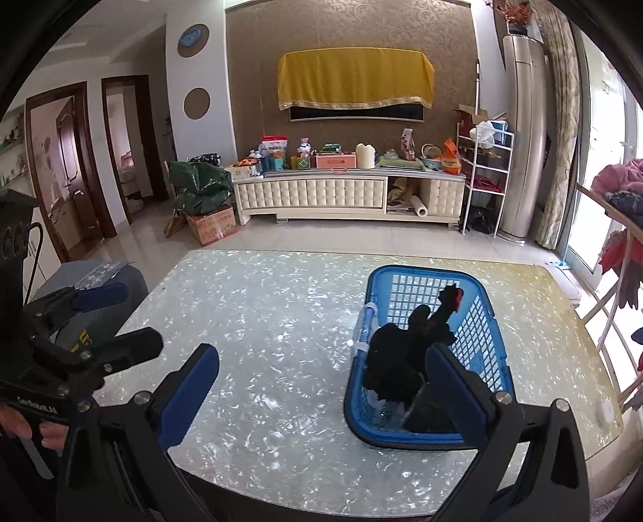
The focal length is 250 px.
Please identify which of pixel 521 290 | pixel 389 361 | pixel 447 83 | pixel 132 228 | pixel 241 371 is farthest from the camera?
pixel 132 228

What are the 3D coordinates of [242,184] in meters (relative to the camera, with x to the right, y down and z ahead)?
(-0.587, -0.675, 1.677)

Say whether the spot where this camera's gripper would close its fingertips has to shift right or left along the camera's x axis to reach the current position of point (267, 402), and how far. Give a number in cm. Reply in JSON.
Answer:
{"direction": "left", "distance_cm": 8.1}

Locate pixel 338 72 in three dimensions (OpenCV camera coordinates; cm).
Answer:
(12.3, -149.2, 135.3)

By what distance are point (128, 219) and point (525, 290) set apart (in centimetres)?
372.9

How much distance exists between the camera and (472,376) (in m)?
0.073

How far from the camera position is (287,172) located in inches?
62.61

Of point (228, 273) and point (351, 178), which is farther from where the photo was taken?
point (351, 178)

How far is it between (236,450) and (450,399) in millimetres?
314

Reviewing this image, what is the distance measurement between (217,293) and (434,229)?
1.634m

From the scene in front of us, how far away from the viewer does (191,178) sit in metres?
1.534

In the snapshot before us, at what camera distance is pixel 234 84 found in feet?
4.928

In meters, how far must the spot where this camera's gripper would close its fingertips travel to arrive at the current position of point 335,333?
0.313

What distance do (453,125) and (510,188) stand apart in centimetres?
66.3

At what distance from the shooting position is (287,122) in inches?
65.67

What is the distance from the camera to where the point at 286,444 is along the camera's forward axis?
0.274 metres

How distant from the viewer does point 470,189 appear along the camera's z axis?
4.792 feet

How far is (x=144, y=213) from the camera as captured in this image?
268.9 cm

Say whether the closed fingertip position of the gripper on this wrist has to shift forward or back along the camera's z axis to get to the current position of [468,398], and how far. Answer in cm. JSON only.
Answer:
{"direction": "back", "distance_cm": 6.4}

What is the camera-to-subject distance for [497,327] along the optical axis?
0.774 feet

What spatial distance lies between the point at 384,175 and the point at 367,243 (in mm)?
488

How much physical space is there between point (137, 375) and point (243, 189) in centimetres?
161.4

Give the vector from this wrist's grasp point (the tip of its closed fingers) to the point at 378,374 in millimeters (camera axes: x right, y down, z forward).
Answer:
(54, 60, 95)

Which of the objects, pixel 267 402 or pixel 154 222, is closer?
pixel 267 402

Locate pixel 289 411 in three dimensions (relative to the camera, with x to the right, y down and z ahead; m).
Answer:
(-0.047, 0.196, 0.315)

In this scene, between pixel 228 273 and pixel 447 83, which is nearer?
pixel 228 273

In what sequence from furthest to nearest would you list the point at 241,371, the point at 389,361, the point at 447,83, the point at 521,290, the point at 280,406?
the point at 447,83 → the point at 521,290 → the point at 241,371 → the point at 280,406 → the point at 389,361
